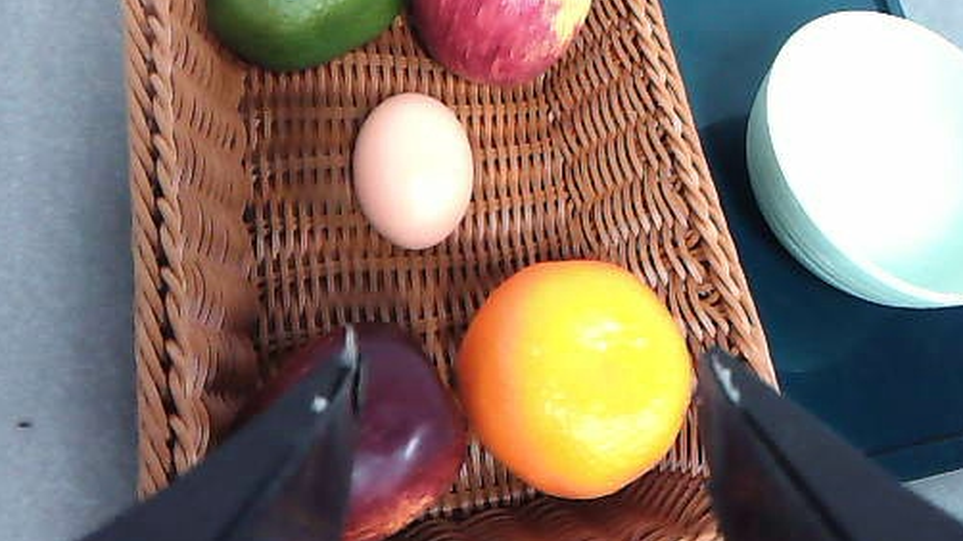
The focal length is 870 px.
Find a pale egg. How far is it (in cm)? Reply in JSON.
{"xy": [413, 150], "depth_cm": 31.2}
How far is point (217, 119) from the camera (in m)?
0.31
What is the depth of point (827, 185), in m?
0.42
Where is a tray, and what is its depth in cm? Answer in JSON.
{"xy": [939, 390], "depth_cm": 39.9}
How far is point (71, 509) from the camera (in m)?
0.28
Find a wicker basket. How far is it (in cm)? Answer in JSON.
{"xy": [259, 256], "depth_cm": 31.6}
